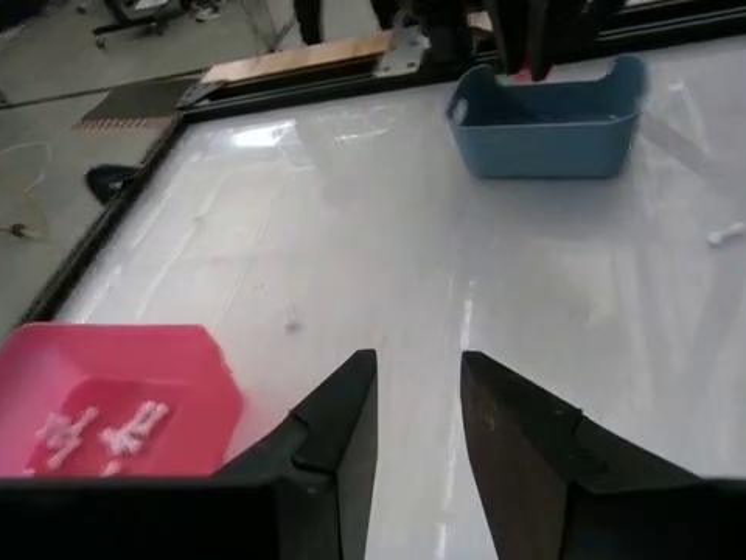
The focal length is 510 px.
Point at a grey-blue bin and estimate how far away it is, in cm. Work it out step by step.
Location: (536, 131)
Endpoints: (452, 129), (640, 114)
Apparent span = sqrt((640 - 452)^2 + (129 - 114)^2) = 189 px
Physical span ≈ 13.8 cm
Depth = focal length * physical span / apparent span = 510 * 13.8 / 189 = 37.2 cm
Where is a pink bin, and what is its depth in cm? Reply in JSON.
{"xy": [64, 367], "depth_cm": 40.2}
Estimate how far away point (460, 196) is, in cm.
44.4
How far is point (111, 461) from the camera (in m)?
0.35
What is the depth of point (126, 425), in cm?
36.6
